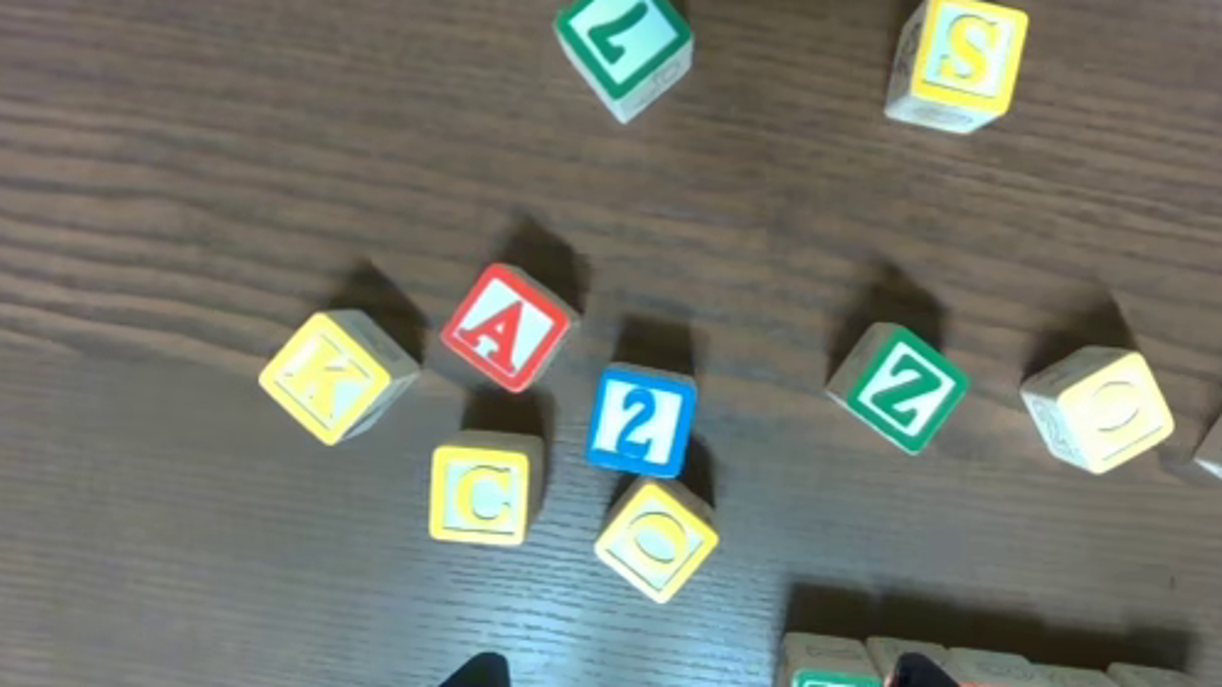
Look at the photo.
Q1. Not the length, the width: how wide is the yellow block @ (479, 498) (centimetres)? Answer in a sentence.
A1. The true width of the yellow block @ (479, 498) is 3.0cm.

Q2. Let's figure out how wide the green block @ (900, 387) is. I need it in centimetres. Answer in a sentence.
A2. The green block @ (900, 387) is approximately 3.6cm in width.

Q3. Please report the distance between the lens and the green block @ (900, 387). I need it in centimetres. Answer in a sentence.
A3. Relative to the camera, the green block @ (900, 387) sits at a depth of 24.7cm.

